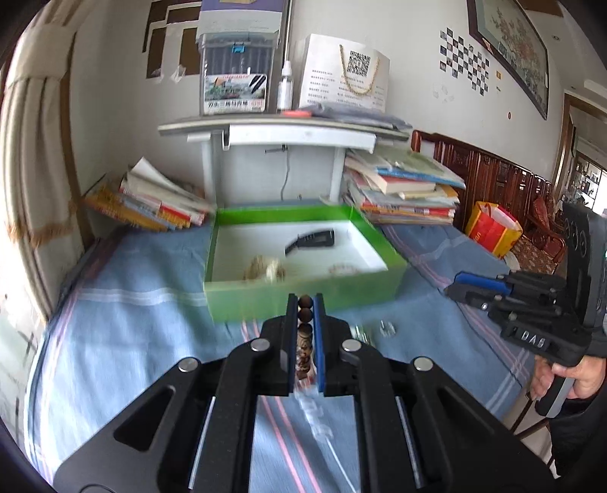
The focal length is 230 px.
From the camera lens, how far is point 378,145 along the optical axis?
1.940 feet

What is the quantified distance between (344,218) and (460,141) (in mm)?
772

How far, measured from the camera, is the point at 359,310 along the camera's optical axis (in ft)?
1.076

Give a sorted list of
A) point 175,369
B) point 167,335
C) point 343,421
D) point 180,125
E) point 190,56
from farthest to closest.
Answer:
1. point 190,56
2. point 180,125
3. point 167,335
4. point 343,421
5. point 175,369

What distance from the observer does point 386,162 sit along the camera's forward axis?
0.477 meters

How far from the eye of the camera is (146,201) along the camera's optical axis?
40.6 centimetres

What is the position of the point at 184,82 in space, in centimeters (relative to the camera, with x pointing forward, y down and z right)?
(42.6, -39.5, -29.6)

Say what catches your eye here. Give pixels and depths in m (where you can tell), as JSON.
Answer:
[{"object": "black watch", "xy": [311, 240], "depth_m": 0.451}, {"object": "blue striped cloth", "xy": [132, 322], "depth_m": 0.255}, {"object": "light bracelet", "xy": [343, 270]}, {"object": "dark bead bracelet", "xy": [304, 307]}]

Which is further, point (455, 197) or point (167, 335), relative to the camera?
point (455, 197)

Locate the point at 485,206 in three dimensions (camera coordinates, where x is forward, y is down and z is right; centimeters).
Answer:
(82.9, -16.0, 84.2)

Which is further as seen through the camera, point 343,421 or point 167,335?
point 167,335

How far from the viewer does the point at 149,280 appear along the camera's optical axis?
1.079 feet

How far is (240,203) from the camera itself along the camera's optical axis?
654mm

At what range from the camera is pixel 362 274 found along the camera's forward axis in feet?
0.956

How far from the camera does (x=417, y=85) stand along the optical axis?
0.614 metres

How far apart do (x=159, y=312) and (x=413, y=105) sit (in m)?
0.910

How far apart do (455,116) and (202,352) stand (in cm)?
111.7
